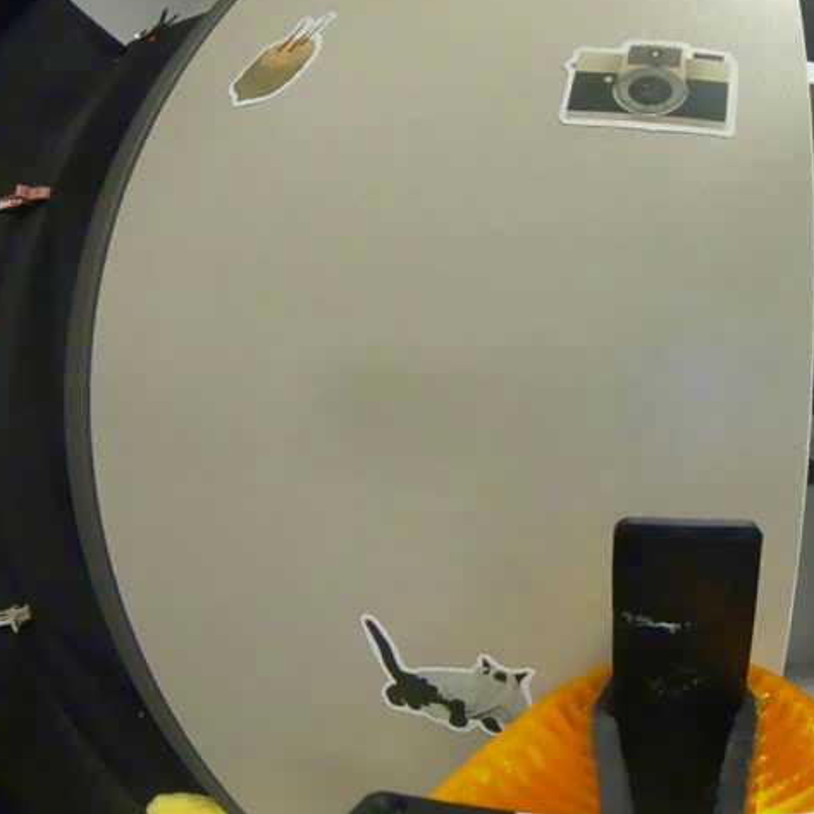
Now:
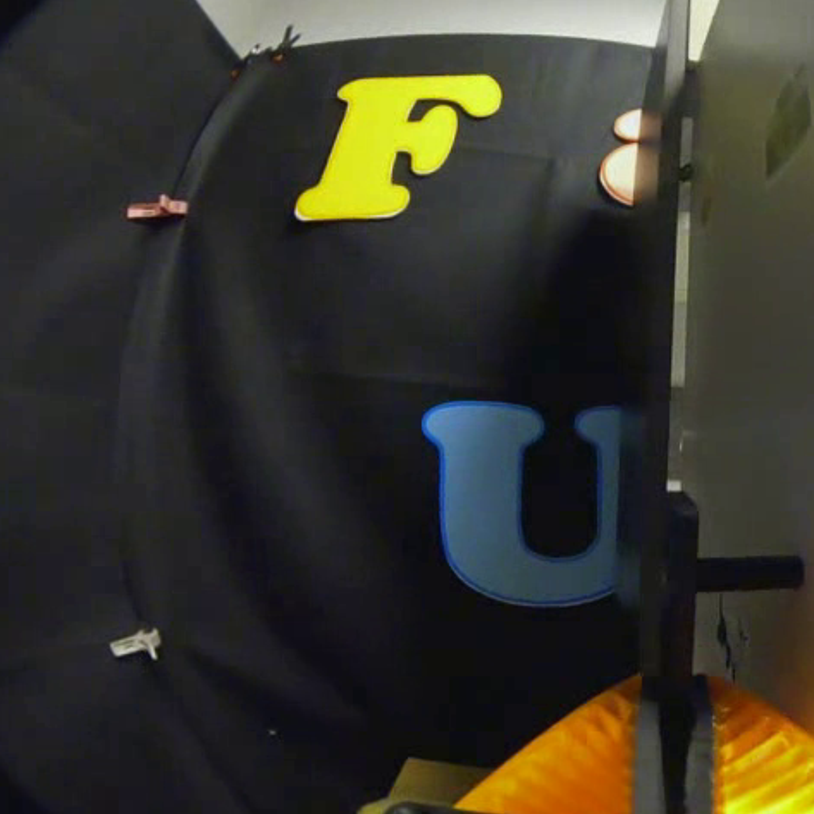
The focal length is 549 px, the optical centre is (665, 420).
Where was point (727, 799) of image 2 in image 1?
on the gripper
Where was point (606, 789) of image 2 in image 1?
on the gripper
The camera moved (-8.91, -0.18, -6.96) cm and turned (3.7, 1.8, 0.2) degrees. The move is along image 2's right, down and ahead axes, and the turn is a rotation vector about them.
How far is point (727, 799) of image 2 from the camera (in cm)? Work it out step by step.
Match in image 1: it moves with the camera, so can't triangulate
Depth by eye ~ 7.5 cm
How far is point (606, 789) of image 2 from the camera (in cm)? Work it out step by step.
Match in image 1: it moves with the camera, so can't triangulate
Depth by eye ~ 7.9 cm
